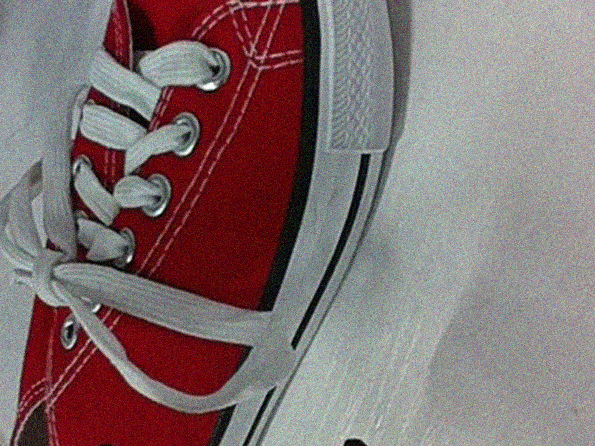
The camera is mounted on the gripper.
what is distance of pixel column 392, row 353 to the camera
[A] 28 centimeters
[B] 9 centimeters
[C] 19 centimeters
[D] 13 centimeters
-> D
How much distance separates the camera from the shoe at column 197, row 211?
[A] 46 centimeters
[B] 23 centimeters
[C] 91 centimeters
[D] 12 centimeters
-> D
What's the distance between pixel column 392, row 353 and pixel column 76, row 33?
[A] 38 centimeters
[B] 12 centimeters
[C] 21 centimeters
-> C
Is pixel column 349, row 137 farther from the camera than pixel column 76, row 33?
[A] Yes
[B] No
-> B
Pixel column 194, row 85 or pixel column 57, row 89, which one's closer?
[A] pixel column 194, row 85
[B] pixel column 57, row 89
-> A
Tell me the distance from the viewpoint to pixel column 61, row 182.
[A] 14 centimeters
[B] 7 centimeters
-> A
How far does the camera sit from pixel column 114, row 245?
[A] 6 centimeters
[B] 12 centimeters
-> B
